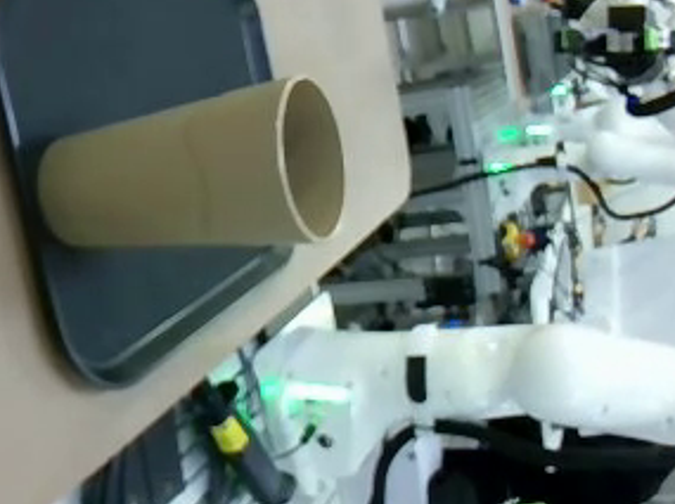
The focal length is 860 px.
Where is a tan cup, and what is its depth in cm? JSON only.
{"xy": [235, 169], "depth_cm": 40.6}
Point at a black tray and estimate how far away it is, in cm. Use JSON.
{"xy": [105, 43], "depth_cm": 55.1}
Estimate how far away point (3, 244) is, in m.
0.458
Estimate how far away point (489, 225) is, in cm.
221.8
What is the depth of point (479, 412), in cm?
94.1
